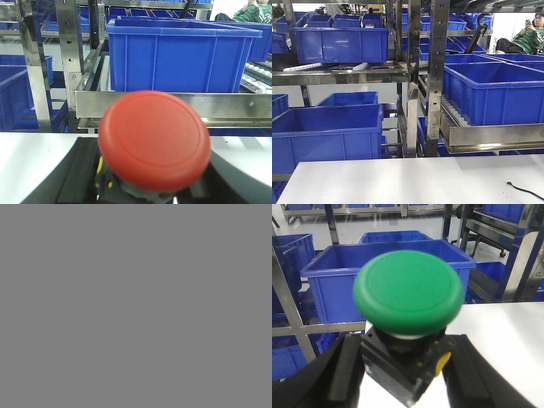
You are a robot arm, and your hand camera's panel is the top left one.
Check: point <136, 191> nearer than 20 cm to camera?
yes

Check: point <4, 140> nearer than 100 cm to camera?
yes

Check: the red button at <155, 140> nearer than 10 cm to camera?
yes

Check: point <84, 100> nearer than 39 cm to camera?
no

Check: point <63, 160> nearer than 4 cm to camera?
no

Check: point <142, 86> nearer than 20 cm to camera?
no

